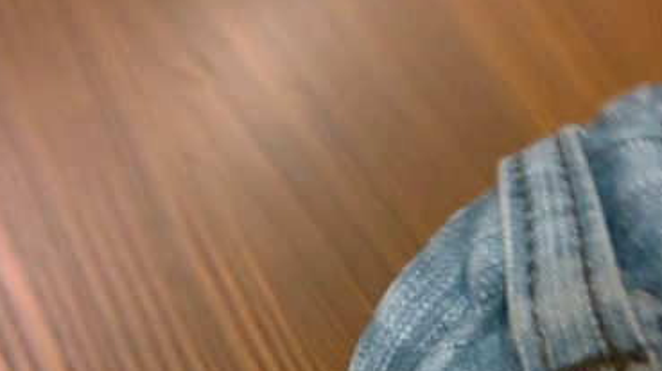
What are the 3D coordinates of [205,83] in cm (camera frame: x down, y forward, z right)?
(-4.1, 24.4, -5.0)

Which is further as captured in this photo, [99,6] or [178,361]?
[99,6]

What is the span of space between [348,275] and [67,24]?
0.15 m

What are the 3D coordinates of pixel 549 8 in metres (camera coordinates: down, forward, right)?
(-0.079, 0.251, 0.097)

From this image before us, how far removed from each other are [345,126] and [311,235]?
0.154 feet

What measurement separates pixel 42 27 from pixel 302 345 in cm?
16.5

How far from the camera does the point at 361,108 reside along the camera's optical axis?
0.795 feet

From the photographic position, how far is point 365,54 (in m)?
0.25

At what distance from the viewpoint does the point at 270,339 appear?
0.23 meters

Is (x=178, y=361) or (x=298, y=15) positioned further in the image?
(x=298, y=15)

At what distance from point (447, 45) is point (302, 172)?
0.272 ft

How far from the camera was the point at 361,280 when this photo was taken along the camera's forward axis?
229 mm

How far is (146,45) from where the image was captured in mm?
247

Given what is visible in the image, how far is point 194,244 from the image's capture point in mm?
232

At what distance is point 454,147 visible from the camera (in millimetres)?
239

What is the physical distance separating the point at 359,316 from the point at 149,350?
0.262ft

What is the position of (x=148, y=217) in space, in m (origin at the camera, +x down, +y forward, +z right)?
(0.013, 0.234, -0.070)

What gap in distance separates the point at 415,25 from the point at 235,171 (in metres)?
0.10

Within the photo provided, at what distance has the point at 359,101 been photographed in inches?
9.56

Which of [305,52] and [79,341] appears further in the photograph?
[305,52]

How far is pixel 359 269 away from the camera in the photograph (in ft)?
0.75
